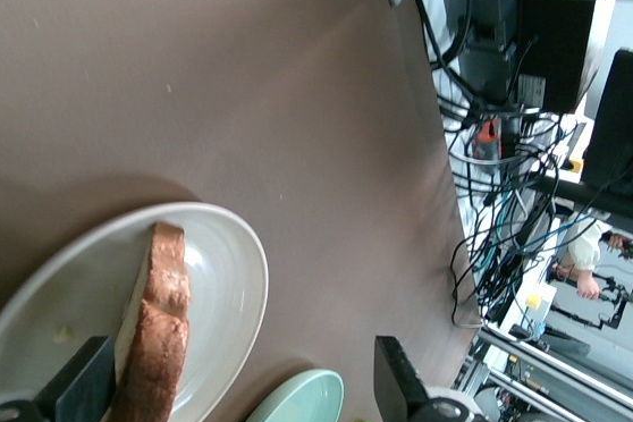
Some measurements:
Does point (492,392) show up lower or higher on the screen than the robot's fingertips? In the picture, point (492,392) appears lower than the robot's fingertips.
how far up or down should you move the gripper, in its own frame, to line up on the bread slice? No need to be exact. Just 2 millimeters up.
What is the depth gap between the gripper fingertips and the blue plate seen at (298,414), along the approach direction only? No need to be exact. Looks like 323 millimeters.
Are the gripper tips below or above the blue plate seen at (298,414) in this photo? In the photo, the gripper tips are above the blue plate seen at (298,414).
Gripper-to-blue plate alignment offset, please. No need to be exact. Move 39 millimeters to the right and 241 millimeters down.
